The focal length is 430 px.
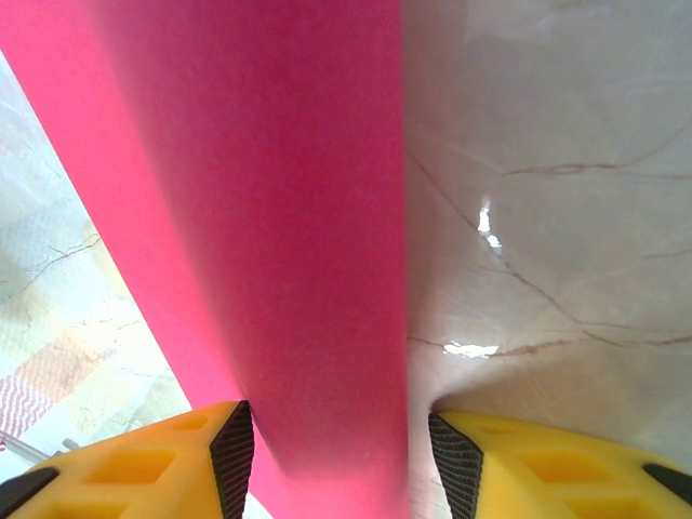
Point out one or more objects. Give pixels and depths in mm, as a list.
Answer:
- pink strip [303,216]: 56 mm

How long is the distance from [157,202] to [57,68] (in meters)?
0.03

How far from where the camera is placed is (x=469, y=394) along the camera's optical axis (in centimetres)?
7.9

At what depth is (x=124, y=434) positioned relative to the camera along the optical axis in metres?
0.07

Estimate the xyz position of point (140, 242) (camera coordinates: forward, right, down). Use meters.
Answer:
(0.094, -0.045, -0.004)

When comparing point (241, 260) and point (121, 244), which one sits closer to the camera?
point (241, 260)

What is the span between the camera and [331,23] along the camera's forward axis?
44mm

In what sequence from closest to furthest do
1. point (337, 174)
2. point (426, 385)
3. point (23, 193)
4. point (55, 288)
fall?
point (337, 174)
point (426, 385)
point (23, 193)
point (55, 288)

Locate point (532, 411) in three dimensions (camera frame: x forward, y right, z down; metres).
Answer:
(0.075, 0.034, 0.027)

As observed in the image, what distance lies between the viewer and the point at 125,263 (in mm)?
104

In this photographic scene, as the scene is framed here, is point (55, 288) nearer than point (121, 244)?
No

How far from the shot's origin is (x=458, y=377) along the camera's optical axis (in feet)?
0.26

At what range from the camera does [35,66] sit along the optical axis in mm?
75

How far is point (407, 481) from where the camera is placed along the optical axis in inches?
4.08

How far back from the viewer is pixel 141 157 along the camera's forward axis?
0.07 m

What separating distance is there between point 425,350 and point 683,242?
43 millimetres

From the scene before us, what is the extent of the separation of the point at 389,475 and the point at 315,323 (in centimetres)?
4.9

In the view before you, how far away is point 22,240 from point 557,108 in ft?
0.50
